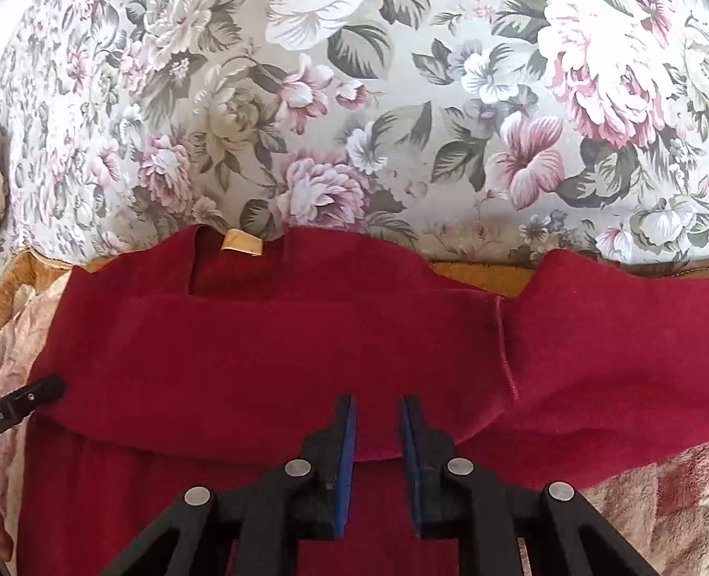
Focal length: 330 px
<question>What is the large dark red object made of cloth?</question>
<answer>A garment with long sleeves</answer>
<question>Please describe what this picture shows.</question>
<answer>A dark red garment lies partly folded on a patterned cloth surface in front of a floral-printed fabric, with an open black gripper in the foreground and the tip of another black tool at the left edge.</answer>
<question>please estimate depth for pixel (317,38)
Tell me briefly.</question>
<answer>The range from the camera to pixel (317,38) is 19.4 centimetres.</answer>
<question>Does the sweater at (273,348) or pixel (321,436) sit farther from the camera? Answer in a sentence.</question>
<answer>Of the sweater at (273,348) and pixel (321,436), the one with the larger depth is the sweater at (273,348).</answer>
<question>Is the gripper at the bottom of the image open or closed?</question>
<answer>The gripper is open.</answer>
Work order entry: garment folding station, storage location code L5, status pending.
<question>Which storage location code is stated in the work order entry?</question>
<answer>L5</answer>
